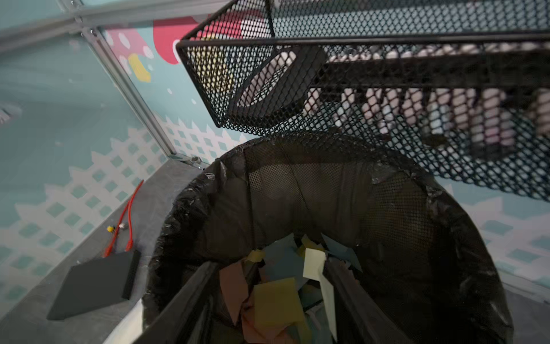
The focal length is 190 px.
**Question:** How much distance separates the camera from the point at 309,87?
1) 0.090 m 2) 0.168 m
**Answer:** 2) 0.168 m

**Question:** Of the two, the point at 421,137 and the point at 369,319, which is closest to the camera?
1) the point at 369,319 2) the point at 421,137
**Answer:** 1) the point at 369,319

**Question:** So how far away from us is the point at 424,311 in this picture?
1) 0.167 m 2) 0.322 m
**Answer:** 1) 0.167 m

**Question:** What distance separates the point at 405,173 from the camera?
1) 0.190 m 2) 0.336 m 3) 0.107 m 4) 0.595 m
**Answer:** 1) 0.190 m

